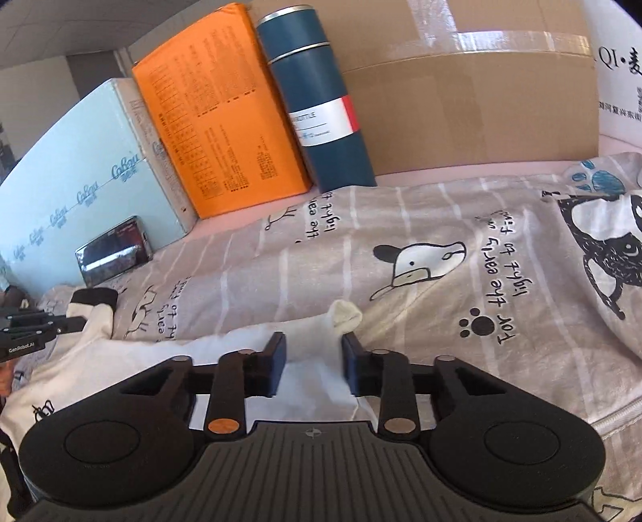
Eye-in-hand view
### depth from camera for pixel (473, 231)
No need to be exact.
The depth is 18cm.

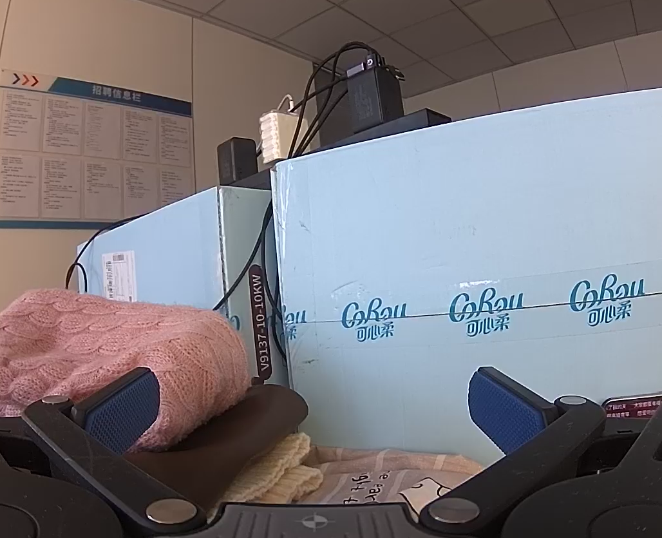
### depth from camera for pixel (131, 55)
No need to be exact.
The depth is 232cm.

